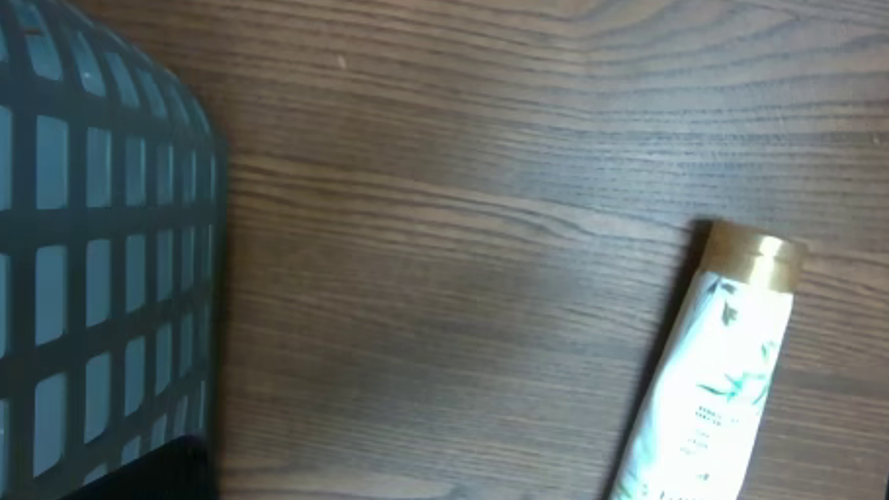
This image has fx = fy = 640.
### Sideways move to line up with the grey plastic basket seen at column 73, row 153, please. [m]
0.132 metres left

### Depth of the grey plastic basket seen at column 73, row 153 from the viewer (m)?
0.178 metres

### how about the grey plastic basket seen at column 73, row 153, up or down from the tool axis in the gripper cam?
up

